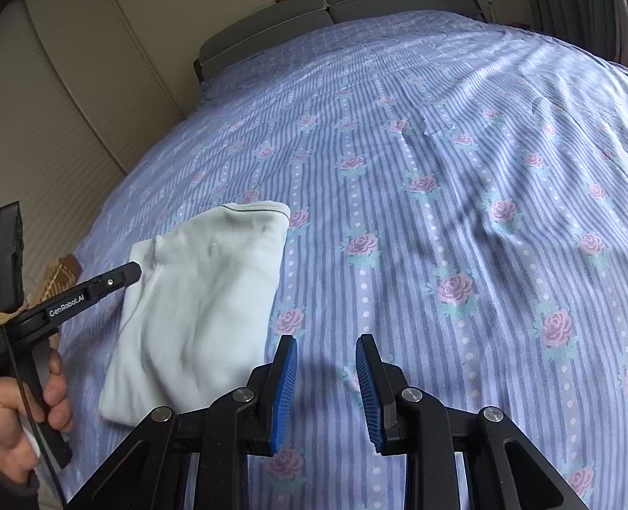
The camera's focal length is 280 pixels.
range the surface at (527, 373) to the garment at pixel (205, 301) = 0.195 m
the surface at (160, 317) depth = 0.186 m
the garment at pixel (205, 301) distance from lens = 0.174 m
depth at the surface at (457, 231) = 0.157 m
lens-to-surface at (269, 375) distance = 0.089 m
